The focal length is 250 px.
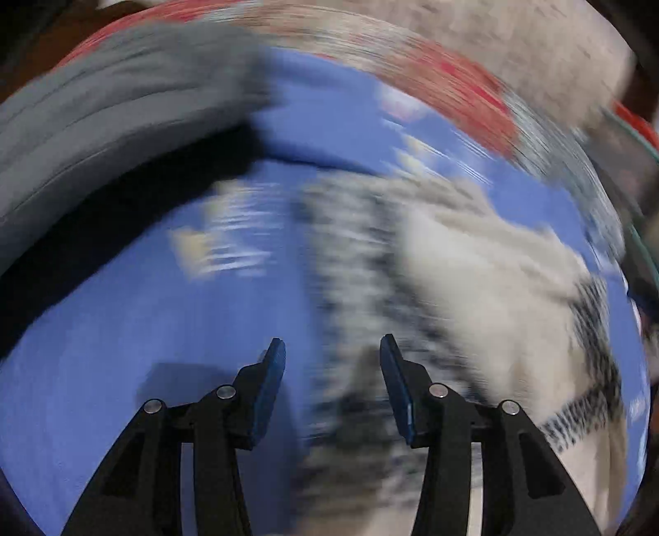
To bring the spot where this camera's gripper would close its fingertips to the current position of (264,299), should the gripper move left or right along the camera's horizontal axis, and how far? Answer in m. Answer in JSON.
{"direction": "left", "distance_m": 0.043}

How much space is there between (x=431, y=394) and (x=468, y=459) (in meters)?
0.030

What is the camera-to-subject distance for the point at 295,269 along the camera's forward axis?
0.184 meters

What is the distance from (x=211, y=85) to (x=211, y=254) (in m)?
0.137

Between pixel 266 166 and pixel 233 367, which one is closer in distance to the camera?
pixel 233 367

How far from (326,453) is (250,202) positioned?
0.673 ft

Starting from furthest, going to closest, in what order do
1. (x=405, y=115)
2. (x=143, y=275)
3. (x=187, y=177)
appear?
(x=405, y=115), (x=187, y=177), (x=143, y=275)

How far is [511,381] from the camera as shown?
124 millimetres

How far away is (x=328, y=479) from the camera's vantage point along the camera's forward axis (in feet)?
0.351

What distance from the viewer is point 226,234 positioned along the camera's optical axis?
0.612 feet

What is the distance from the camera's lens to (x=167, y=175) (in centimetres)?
16.3

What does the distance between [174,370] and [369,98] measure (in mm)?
381

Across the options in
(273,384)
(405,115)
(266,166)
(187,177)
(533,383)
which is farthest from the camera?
(405,115)

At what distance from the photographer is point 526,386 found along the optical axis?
4.72 inches

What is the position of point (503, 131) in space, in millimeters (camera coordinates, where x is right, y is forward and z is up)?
(299, 306, 258)

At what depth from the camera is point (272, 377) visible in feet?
0.314

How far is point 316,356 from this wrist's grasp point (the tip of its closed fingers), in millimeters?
24

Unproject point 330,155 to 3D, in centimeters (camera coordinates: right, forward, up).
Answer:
(-0.1, 25.9, 14.0)

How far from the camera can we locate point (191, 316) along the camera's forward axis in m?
0.143

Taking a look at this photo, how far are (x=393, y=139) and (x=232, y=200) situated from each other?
0.224m

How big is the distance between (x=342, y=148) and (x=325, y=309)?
198 millimetres

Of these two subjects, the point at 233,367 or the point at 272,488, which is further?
the point at 233,367

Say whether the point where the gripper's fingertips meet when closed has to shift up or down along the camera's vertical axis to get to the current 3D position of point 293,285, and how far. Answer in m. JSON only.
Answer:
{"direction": "up", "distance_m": 0.031}

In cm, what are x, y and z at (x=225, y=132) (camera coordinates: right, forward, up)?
(-9.5, 18.6, 13.4)

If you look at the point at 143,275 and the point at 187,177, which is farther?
the point at 187,177

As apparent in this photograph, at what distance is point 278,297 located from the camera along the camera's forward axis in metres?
0.167

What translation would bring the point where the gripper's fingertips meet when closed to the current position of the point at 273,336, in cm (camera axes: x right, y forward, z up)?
(-3.5, 1.9, 0.1)
